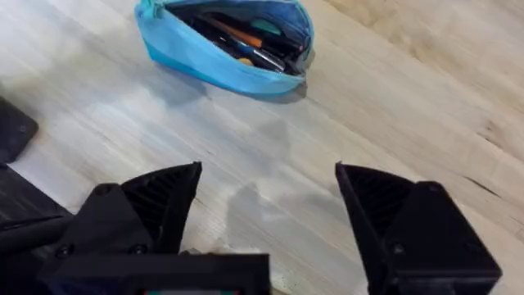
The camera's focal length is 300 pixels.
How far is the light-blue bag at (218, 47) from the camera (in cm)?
40.0
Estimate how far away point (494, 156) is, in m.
0.406
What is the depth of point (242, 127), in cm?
42.1
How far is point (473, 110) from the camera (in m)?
0.414
